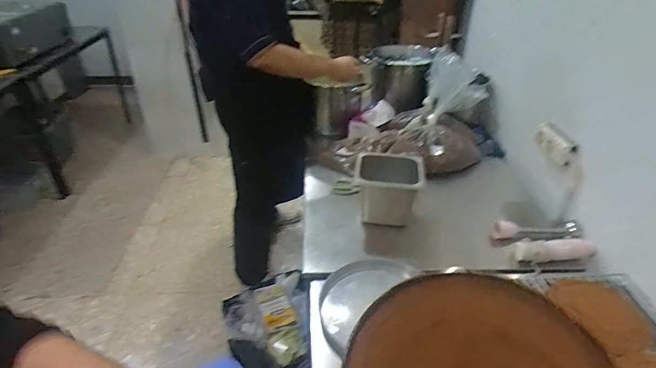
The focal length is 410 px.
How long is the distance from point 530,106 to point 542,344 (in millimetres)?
1198

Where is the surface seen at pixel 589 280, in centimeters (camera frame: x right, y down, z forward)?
(55.6, 20.5, 86.2)

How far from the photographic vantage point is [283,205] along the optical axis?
223.7 centimetres

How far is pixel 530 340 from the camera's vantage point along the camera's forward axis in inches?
10.35

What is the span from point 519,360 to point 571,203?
37.45 inches

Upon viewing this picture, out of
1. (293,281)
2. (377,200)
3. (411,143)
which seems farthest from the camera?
(293,281)

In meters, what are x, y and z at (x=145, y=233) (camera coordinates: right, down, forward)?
(-0.916, 0.251, 2.036)

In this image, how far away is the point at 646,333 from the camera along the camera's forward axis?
0.744 meters

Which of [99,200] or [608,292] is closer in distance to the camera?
[608,292]

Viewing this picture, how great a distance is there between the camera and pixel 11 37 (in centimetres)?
187.6

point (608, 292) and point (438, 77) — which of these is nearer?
point (608, 292)

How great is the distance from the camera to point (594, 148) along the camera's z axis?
102.2 cm

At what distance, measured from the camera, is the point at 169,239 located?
2.045m

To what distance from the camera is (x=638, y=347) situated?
2.345ft

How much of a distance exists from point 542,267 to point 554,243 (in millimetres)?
68

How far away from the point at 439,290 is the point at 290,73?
118.5 cm

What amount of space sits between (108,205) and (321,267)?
1.825m

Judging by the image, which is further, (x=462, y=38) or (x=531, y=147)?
(x=462, y=38)

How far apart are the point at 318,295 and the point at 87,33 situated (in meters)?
1.993

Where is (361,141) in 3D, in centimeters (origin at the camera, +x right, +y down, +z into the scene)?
(11.4, -14.6, 137.4)

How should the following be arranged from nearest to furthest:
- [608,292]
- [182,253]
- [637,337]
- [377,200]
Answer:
[637,337] < [608,292] < [377,200] < [182,253]

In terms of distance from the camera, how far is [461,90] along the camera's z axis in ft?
4.430

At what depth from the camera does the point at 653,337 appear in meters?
0.737
